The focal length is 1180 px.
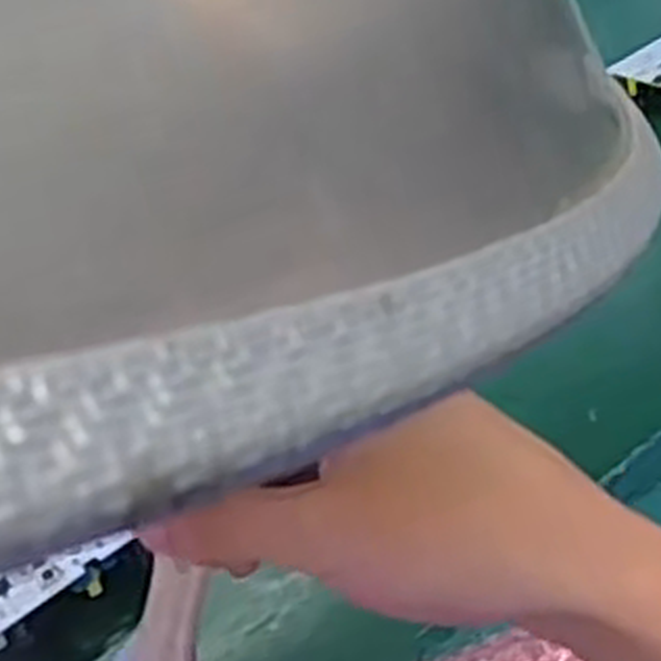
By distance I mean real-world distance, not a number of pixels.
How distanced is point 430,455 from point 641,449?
0.249 metres

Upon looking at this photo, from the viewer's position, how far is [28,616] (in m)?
0.475

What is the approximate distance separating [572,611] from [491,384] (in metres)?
0.320

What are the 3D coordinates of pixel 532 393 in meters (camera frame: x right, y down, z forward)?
(0.100, 0.031, 0.576)

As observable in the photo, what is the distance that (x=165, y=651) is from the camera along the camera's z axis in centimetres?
33.9

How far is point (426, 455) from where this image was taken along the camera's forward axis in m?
0.283

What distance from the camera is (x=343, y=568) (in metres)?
0.280

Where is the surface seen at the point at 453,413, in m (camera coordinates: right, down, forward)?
(0.030, 0.020, 0.289)

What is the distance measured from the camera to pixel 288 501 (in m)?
0.282

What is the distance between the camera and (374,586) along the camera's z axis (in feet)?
0.918

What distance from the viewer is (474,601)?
0.911 ft

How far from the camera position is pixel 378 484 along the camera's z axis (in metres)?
0.282

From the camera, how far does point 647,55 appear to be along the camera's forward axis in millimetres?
737

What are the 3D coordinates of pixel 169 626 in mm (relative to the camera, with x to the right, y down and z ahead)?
(-43, 81, 338)
